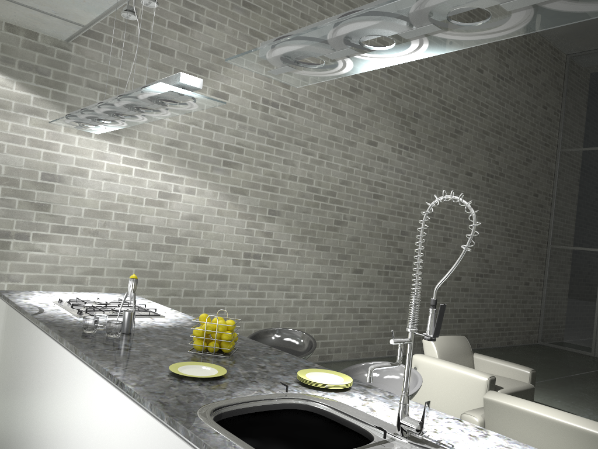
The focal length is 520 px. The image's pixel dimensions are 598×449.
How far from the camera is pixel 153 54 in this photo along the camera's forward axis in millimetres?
4985

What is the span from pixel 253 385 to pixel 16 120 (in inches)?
138

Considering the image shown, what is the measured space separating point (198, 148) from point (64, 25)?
5.54ft

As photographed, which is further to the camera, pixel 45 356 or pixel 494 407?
pixel 494 407

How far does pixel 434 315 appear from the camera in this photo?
4.95 ft

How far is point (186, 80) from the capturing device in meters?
2.03

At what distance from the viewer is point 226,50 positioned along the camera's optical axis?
550 cm

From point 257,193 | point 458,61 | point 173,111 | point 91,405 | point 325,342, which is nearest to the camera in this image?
point 91,405

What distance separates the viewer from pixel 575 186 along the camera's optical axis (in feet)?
33.9

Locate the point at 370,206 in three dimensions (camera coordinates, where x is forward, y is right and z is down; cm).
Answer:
(710, 98, -24)

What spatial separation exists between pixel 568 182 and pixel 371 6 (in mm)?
10598

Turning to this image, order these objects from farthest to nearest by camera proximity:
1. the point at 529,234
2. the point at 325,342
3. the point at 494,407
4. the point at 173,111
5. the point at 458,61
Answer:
1. the point at 529,234
2. the point at 458,61
3. the point at 325,342
4. the point at 494,407
5. the point at 173,111

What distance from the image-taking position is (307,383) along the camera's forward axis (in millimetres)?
1946

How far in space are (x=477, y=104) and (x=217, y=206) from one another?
5322 mm

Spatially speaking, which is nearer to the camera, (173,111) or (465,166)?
(173,111)

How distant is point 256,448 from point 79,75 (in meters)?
4.10

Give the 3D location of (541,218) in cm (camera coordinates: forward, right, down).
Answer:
(1041, 488, -12)

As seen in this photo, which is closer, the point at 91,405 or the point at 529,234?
the point at 91,405

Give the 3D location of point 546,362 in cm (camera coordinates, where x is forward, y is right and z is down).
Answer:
(856, 410, 228)

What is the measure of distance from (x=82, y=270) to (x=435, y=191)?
5.37m

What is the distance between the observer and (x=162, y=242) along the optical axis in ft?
16.9

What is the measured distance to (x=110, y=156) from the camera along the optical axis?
4.76 m

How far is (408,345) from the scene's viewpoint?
1.56m
